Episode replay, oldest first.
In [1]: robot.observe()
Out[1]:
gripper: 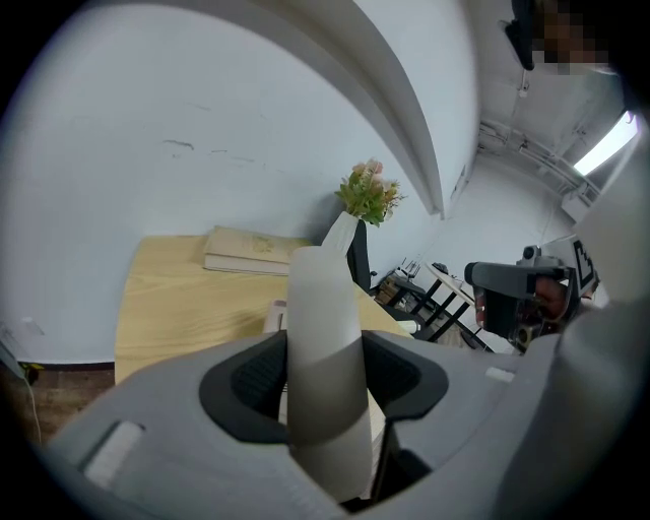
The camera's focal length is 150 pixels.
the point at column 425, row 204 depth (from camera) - 1626 millimeters
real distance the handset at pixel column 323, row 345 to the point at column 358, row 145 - 754 millimeters
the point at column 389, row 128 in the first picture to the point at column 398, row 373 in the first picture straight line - 966 millimeters
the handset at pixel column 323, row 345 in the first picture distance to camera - 96 millimeters
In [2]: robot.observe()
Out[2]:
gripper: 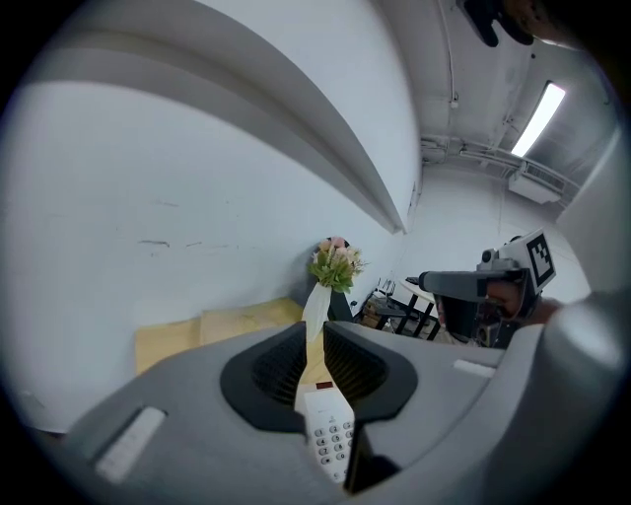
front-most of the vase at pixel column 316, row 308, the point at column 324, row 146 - the vase at pixel column 316, row 308
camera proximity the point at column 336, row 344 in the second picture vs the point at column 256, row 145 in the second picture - the point at column 336, row 344 in the second picture
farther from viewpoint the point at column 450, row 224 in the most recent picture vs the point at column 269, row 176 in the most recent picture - the point at column 450, row 224 in the most recent picture
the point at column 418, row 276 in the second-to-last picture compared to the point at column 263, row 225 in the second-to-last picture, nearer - the point at column 263, row 225 in the second-to-last picture
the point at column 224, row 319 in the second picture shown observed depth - 394 millimeters
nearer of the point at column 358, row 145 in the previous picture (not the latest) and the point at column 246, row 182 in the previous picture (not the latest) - the point at column 246, row 182 in the previous picture (not the latest)
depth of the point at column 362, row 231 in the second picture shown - 1253 millimeters
